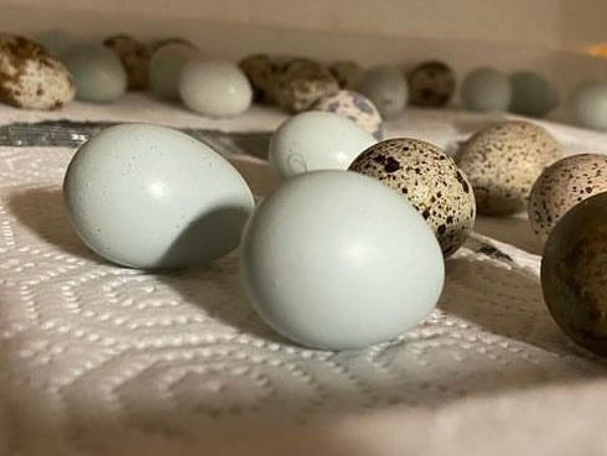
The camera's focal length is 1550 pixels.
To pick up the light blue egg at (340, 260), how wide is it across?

27 mm

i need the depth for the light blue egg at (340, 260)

233 mm

